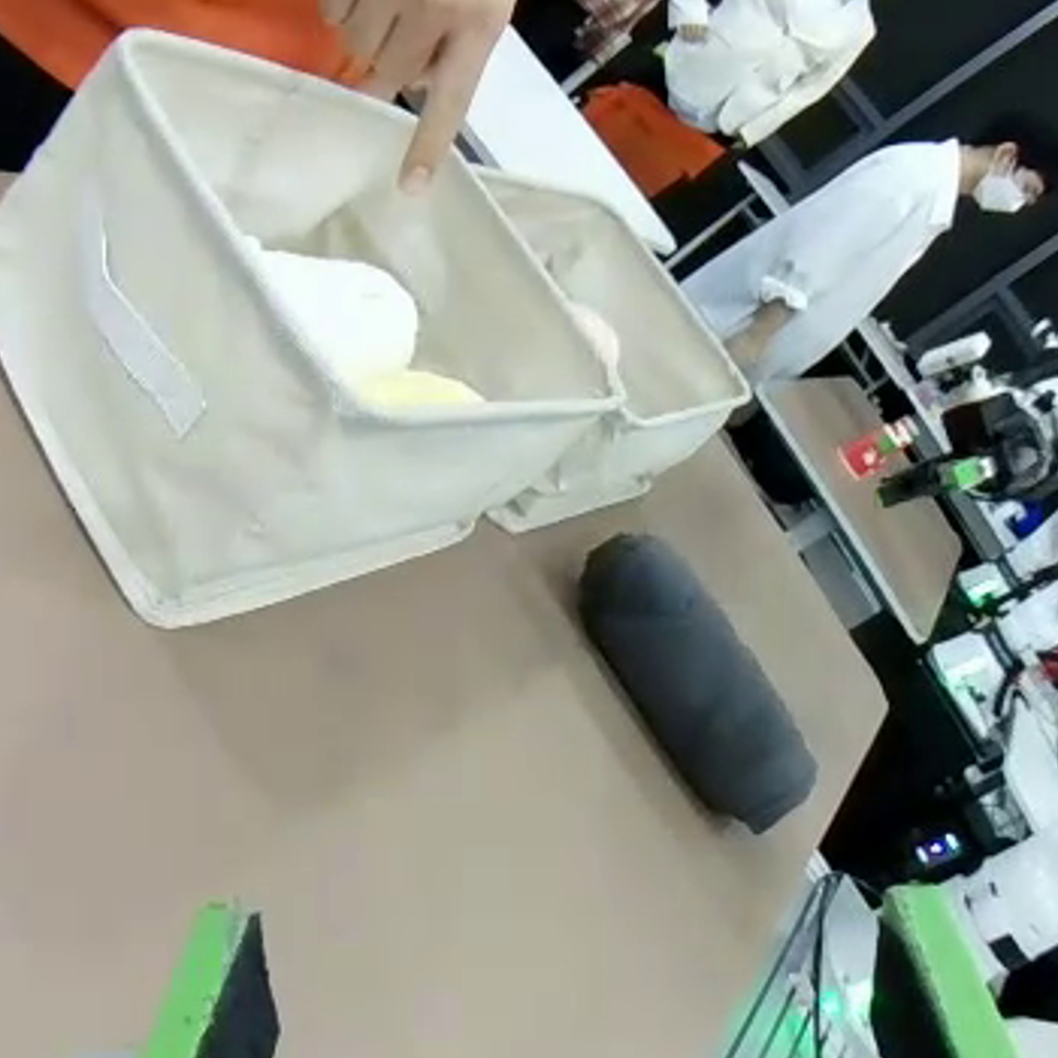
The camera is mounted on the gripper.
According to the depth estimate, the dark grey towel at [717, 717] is 26.7 inches from the camera.
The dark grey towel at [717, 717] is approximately 3.1 inches in width.
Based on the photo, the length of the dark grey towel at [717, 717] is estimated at 8.3 inches.
